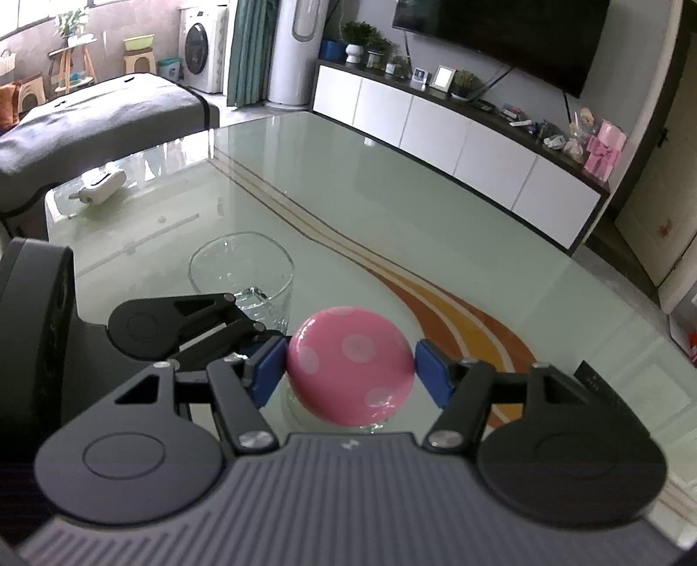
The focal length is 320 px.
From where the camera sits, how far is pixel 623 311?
18.79 inches

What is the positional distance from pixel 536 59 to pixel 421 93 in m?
0.900

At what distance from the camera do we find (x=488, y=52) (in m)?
1.752

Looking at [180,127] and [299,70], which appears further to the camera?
[299,70]

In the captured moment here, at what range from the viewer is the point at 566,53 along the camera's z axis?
1.411m

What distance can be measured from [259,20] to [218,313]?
3.078 metres

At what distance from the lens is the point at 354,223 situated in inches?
19.08

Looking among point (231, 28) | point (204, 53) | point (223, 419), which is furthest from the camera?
point (204, 53)

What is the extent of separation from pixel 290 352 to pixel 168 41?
14.145 ft

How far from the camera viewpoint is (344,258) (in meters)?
0.423

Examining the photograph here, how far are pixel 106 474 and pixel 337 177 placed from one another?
0.583 meters

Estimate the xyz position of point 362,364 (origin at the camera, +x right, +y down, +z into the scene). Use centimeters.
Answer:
(0.5, 3.5, 12.6)

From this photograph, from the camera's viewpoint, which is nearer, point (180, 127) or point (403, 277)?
point (403, 277)

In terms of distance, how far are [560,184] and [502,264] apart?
1.520m

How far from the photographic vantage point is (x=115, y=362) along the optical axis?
130 mm

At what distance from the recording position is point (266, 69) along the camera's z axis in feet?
8.326

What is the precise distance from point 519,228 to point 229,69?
110.23 inches

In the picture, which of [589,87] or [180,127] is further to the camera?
[589,87]

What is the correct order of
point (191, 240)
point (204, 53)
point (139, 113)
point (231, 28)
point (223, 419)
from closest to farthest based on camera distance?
point (223, 419), point (191, 240), point (139, 113), point (231, 28), point (204, 53)

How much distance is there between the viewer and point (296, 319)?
0.339 meters

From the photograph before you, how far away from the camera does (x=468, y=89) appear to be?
197.5 cm

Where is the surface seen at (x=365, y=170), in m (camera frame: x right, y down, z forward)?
(0.032, -0.213, 0.623)

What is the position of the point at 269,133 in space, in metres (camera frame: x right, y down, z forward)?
(-0.188, -0.337, 0.687)
